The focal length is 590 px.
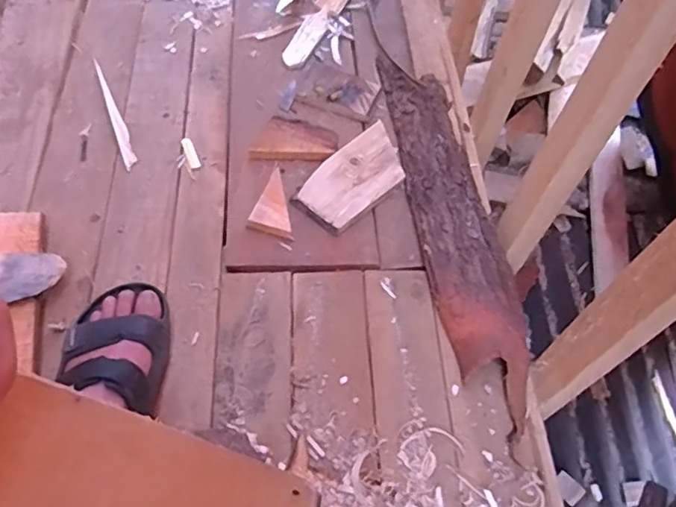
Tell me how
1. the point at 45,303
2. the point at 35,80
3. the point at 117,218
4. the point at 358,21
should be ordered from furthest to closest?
the point at 358,21
the point at 35,80
the point at 117,218
the point at 45,303

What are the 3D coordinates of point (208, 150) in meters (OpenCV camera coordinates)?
(-0.180, -0.144, 0.824)

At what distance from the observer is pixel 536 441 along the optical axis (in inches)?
25.53

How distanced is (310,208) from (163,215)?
18.8 cm

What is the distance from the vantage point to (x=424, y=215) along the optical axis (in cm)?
75.9

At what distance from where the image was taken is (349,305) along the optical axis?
72.1 centimetres

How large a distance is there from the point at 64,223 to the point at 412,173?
450 millimetres

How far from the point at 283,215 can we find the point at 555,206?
328 mm

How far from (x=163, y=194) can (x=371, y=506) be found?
45.9 cm

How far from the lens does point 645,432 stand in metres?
1.187

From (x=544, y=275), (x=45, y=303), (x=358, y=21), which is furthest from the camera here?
(x=544, y=275)

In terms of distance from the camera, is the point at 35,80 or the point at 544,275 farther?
the point at 544,275

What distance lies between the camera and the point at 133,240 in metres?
0.735

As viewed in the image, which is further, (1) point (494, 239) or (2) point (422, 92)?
(2) point (422, 92)

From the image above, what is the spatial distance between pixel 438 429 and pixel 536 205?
0.276m

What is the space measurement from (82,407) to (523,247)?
63.7 centimetres

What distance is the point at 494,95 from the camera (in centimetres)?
79.8

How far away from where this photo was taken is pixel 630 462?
1.144 meters

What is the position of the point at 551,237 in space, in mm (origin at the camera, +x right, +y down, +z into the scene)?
(488, -37, 1355)

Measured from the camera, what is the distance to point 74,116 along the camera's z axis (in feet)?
2.725

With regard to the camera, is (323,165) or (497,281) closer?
(497,281)

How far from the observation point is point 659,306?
18.07 inches

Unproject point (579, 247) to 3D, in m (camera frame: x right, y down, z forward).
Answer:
(0.544, -0.014, 1.337)
